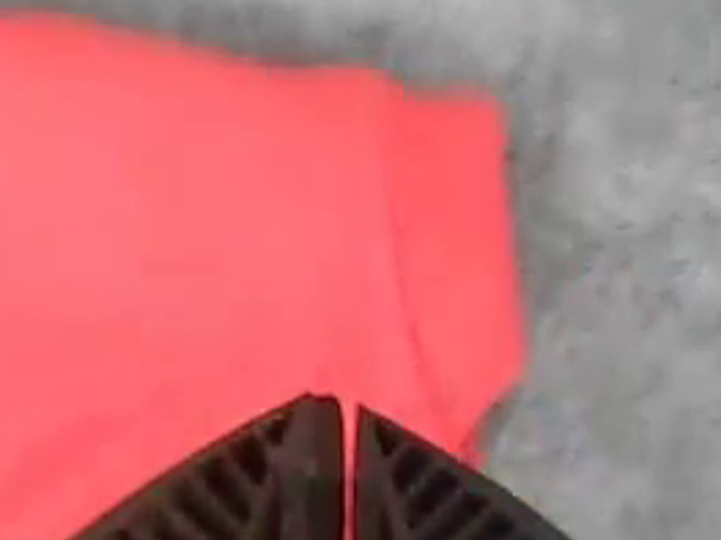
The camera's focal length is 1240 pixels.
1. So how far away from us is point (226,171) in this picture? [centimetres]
about 20.9 centimetres
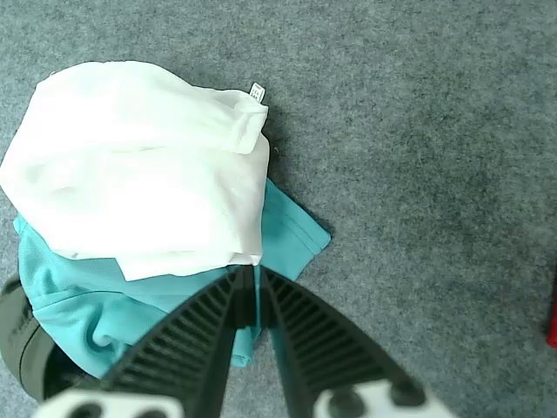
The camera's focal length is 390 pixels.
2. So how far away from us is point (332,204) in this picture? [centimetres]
about 27.3 centimetres
